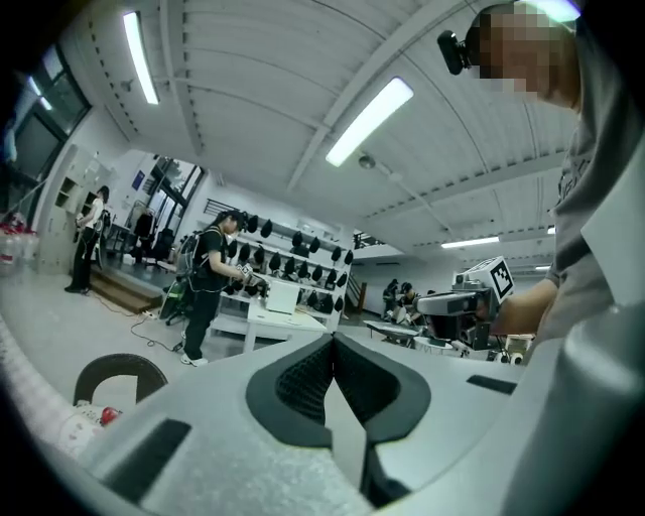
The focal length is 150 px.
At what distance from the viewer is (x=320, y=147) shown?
1883 mm

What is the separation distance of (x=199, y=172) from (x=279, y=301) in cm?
810.9

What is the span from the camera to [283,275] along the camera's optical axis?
222.6cm

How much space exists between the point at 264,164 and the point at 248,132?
73.4 cm

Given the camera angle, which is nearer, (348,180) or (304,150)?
(304,150)

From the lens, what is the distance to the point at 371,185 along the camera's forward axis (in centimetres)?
246.9

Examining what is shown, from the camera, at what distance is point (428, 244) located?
13.146 ft

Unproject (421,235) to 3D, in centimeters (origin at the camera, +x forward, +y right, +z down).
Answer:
(363.9, 246.1, -63.5)

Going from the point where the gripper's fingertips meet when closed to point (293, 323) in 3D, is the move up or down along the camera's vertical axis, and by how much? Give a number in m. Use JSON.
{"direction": "down", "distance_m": 0.437}

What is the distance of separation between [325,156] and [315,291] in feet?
6.93

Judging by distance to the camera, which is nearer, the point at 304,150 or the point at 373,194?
the point at 304,150

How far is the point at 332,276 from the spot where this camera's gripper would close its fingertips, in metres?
2.48

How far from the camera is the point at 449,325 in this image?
218mm

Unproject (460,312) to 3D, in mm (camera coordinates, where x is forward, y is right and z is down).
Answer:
(192, 211, 86)

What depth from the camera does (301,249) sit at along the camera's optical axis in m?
2.50

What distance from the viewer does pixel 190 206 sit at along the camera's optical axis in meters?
5.26

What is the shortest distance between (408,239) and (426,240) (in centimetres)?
51.4

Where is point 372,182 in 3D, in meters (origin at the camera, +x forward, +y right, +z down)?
(2.382, 0.748, -1.301)

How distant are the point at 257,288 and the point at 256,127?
2300mm

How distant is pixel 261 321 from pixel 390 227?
144.16 inches

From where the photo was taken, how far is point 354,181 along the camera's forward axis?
2.48 meters

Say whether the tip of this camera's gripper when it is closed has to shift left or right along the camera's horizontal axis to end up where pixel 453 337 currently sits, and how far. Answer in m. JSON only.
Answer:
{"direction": "right", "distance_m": 0.219}

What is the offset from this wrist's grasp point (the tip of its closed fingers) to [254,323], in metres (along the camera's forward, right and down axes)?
(0.810, -0.501, 0.373)

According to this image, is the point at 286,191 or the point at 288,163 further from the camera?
the point at 286,191

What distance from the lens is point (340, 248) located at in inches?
104.88
